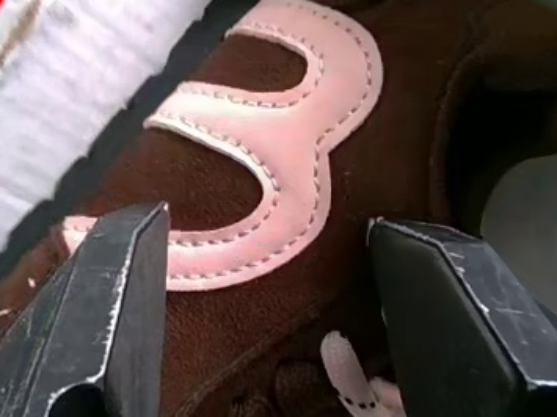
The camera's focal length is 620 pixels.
- What's the range from the camera to the surface at (46,259)? Give it in centimetres.
- 11.2 cm or so.
- Judging by depth only, is the dark brown shoe seen at (443,58) nearer to the viewer than the surface at (526,334)? Return a boolean.
- False
- Find the depth of the surface at (201,119). Give it in centimetres.
- Maybe 11.5 cm.
